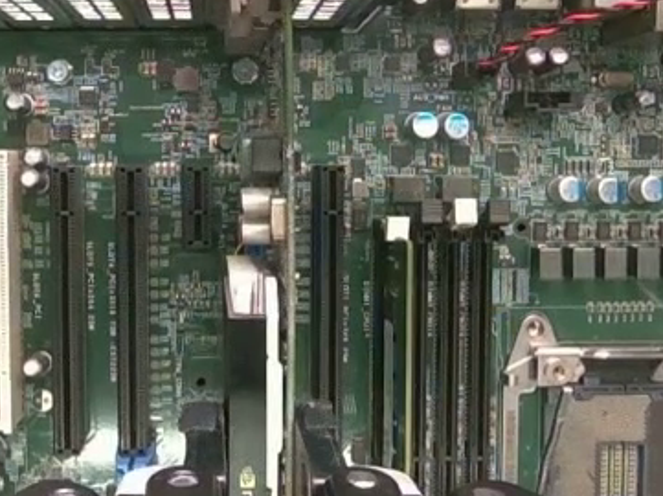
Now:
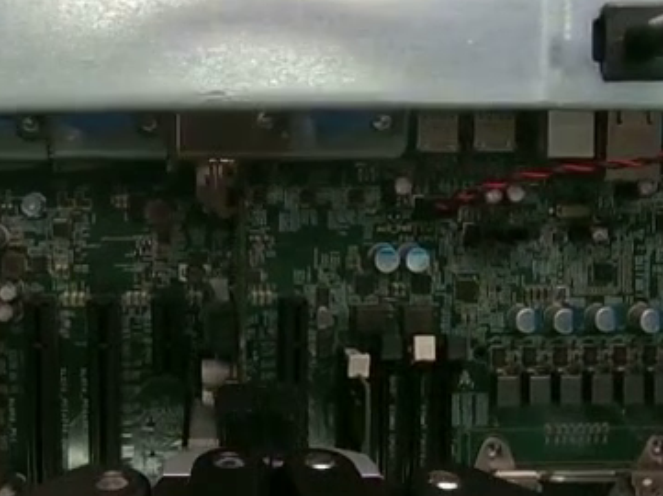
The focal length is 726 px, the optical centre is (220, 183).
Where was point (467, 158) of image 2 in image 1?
[506, 25]
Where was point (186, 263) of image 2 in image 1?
[216, 133]
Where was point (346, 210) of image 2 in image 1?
[381, 78]
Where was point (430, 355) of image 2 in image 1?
[472, 218]
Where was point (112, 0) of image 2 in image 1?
out of view
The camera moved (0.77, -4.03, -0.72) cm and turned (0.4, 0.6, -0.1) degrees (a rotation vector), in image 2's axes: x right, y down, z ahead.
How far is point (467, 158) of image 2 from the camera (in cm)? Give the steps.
Same point in image 1: (506, 25)
Lens distortion: small
Without the rotation = (506, 25) rotated by (-0.4, -0.6, 0.1) degrees = (497, 31)
Disparity in y = 31 − 158 = -127 px
Pixels from centre = 31 − 183 = -152 px
Depth = (focal length × move down − pixels from centre × move ahead) / disparity = (726 × (-4.03) − (-152) × (-0.72)) / (-127) = (-2925.78 − 109.44) / (-127) = -3035.22 / (-127) = 23.9 cm
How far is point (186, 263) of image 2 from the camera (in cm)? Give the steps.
Same point in image 1: (216, 133)
Lens distortion: small
Without the rotation = (216, 133) rotated by (-0.4, -0.6, 0.1) degrees = (208, 138)
Disparity in y = 138 − 263 = -125 px
Pixels from centre = 138 − 183 = -45 px
Depth = (focal length × move down − pixels from centre × move ahead) / disparity = (726 × (-4.03) − (-45) × (-0.72)) / (-125) = (-2925.78 − 32.4) / (-125) = -2958.18 / (-125) = 23.7 cm
